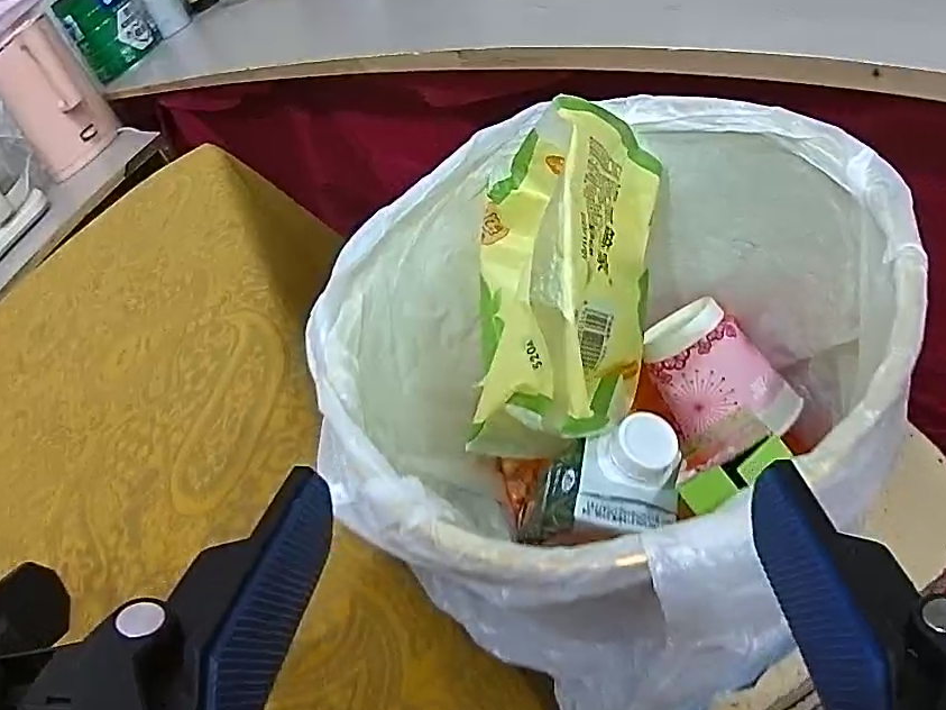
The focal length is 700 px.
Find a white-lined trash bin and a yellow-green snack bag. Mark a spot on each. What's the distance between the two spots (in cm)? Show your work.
White-lined trash bin: pixel (808, 198), depth ≈ 30.6 cm
Yellow-green snack bag: pixel (567, 265), depth ≈ 28.1 cm
Gap across the image ≈ 11.9 cm
Depth gap = 30.6 - 28.1 = 2.5 cm
Straight-line distance = sqrt(gap across the image^2 + depth gap^2) = sqrt(11.9^2 + 2.5^2) = 12.2 cm
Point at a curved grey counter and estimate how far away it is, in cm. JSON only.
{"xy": [651, 7], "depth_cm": 41.4}
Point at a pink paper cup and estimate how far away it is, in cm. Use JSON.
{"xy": [718, 383], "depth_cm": 37.1}
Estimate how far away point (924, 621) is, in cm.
6.8
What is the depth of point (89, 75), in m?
0.95
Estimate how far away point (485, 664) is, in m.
0.23
